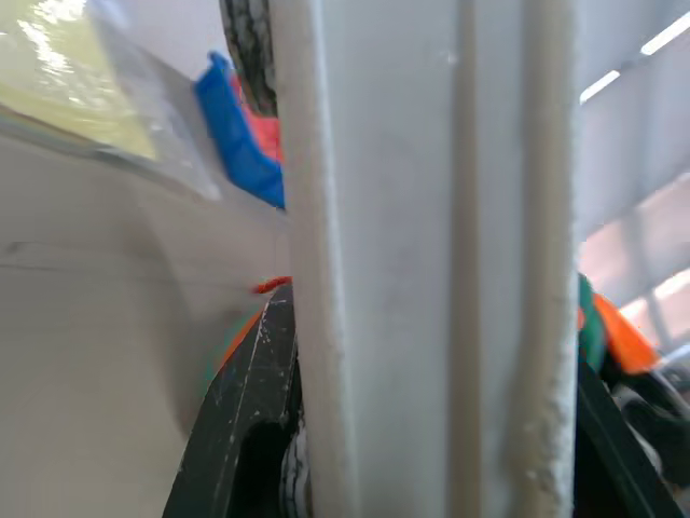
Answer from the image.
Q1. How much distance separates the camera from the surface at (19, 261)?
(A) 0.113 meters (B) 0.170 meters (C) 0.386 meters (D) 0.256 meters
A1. D

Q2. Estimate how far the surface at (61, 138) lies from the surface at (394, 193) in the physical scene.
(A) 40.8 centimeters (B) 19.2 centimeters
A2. A

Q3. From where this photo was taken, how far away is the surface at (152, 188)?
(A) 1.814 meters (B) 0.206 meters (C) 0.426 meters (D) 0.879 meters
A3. C

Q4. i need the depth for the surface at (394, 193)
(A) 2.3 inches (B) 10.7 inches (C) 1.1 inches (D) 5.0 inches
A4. A

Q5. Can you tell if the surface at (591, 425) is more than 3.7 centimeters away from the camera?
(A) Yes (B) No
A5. A

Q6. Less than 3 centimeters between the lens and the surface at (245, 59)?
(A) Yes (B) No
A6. B

